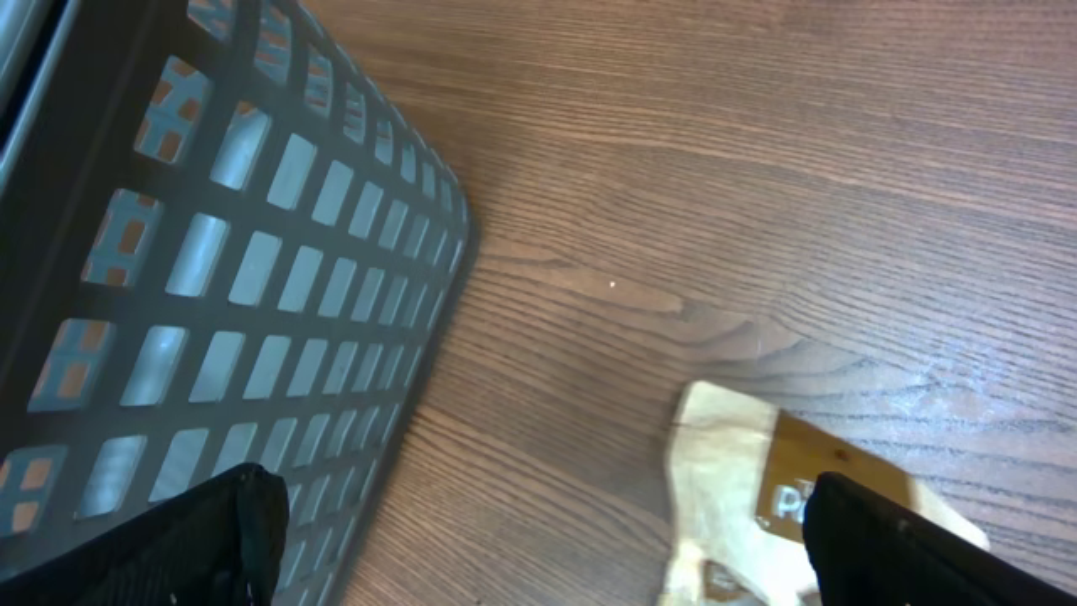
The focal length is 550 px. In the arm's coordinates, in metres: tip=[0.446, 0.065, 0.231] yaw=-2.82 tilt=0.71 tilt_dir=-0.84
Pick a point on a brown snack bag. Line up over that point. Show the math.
Brown snack bag: pixel (742, 436)
Spot straight below the gripper: (668, 433)
Offset right in the picture ≈ 0.040 m
Offset up in the picture ≈ 0.000 m
Picture right, in the arm's axes = (cos(yaw), sin(yaw)) = (cos(-2.82), sin(-2.82)) = (-0.949, -0.316)
Picture up, in the arm's axes = (-sin(yaw), cos(yaw)) = (0.316, -0.949)
Move = offset right * picture right + offset up * picture up = 0.040 * (-0.949, -0.316) + 0.000 * (0.316, -0.949) = (-0.038, -0.013) m
Target = tip + move = (0.446, 0.065) + (-0.038, -0.013) = (0.408, 0.052) m
Distance to move = sqrt((-0.038)^2 + (-0.013)^2) = 0.040 m
Lined up already (within 0.02 m)? 0.040 >= 0.02, so no
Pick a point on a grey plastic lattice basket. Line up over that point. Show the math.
Grey plastic lattice basket: pixel (238, 226)
Spot straight below the gripper: (668, 433)
Offset right in the picture ≈ -0.114 m
Offset up in the picture ≈ 0.072 m
Picture right, in the arm's axes = (cos(yaw), sin(yaw)) = (cos(-2.82), sin(-2.82)) = (-0.949, -0.316)
Picture up, in the arm's axes = (-sin(yaw), cos(yaw)) = (0.316, -0.949)
Move = offset right * picture right + offset up * picture up = -0.114 * (-0.949, -0.316) + 0.072 * (0.316, -0.949) = (0.131, -0.032) m
Target = tip + move = (0.446, 0.065) + (0.131, -0.032) = (0.577, 0.033) m
Distance to move = sqrt(0.131^2 + (-0.032)^2) = 0.135 m
Lined up already (within 0.02 m)? 0.135 >= 0.02, so no
